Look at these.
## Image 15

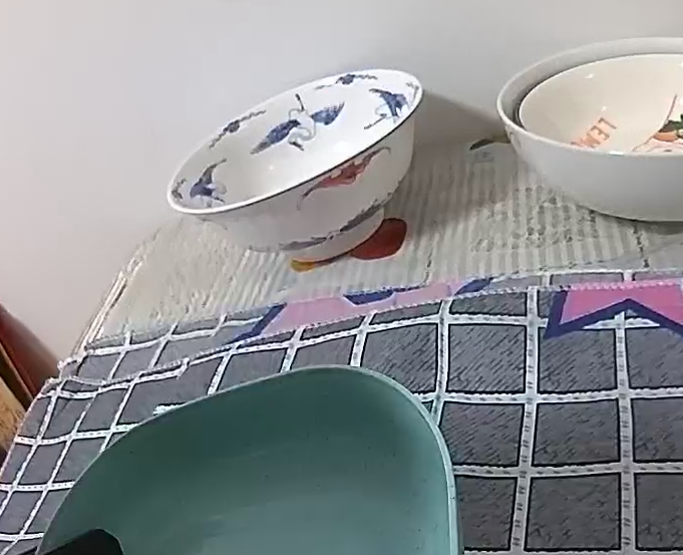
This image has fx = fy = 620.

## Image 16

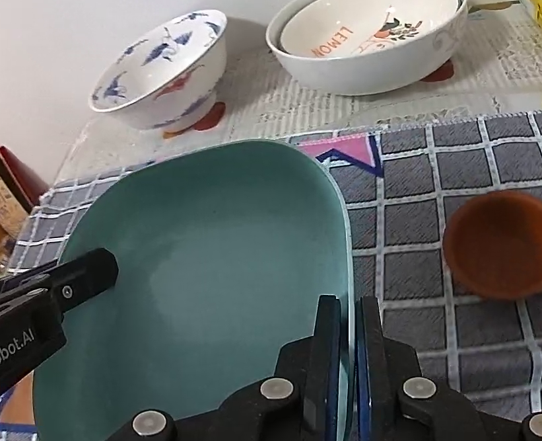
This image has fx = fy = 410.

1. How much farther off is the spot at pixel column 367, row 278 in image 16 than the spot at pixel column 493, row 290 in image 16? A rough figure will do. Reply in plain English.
Compared with the spot at pixel column 493, row 290 in image 16, the spot at pixel column 367, row 278 in image 16 is farther from the lens by 6 cm.
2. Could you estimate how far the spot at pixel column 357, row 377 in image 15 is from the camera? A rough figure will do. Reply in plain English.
The estimated depth of the spot at pixel column 357, row 377 in image 15 from the camera is 15 cm.
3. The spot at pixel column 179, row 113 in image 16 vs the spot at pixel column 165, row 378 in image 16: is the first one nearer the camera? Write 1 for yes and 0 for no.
0
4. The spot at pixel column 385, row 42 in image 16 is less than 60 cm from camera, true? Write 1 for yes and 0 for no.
1
